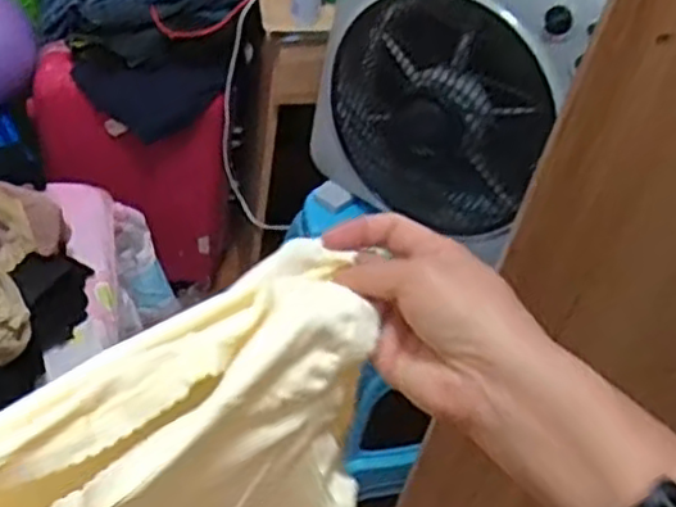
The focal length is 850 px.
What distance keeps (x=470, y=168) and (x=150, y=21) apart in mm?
593

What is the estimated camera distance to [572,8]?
0.987m

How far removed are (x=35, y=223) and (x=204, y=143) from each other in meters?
0.510

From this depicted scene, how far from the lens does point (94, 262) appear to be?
47.80 inches

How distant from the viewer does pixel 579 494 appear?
14.41 inches

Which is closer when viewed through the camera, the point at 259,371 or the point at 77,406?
the point at 77,406

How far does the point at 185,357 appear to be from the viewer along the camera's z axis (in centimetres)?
38.8

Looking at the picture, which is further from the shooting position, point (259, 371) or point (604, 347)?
point (604, 347)

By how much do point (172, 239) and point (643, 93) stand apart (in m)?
1.090

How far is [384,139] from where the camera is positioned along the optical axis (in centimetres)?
125.3

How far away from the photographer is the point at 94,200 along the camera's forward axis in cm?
129.8

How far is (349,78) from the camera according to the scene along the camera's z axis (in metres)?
1.240

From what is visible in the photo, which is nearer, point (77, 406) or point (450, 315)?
point (77, 406)

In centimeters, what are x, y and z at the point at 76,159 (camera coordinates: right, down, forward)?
(-49.4, -17.7, 155.4)

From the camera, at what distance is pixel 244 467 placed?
1.436 ft

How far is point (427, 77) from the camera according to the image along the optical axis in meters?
1.160

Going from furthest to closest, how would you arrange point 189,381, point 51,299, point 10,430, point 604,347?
point 51,299 → point 604,347 → point 189,381 → point 10,430

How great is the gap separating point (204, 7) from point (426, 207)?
1.739 feet

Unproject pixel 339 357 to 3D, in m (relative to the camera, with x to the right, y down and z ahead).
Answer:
(-0.001, 0.051, 0.414)

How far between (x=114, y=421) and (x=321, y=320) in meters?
0.109

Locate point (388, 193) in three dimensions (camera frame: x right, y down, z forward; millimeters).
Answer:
(67, -86, 1291)

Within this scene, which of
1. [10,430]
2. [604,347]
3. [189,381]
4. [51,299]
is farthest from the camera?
[51,299]

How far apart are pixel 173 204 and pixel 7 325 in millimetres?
697
